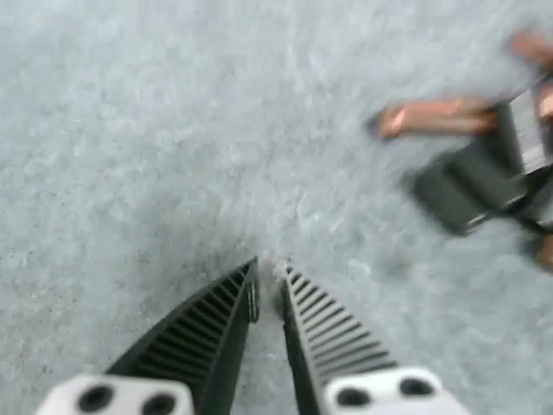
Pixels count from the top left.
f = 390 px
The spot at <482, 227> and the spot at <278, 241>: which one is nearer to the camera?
spot at <482, 227>
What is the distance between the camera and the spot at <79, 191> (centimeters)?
27.7
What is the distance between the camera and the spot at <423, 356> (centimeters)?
16.5
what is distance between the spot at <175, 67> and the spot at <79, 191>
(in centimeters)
11.2
